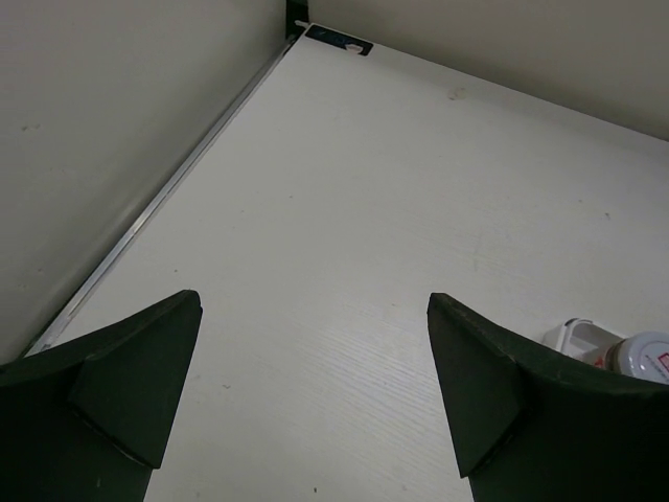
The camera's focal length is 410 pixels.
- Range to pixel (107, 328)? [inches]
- 4.1 inches.
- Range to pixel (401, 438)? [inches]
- 15.3 inches.
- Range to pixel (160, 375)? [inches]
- 4.6 inches.
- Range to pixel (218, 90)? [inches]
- 23.8 inches.
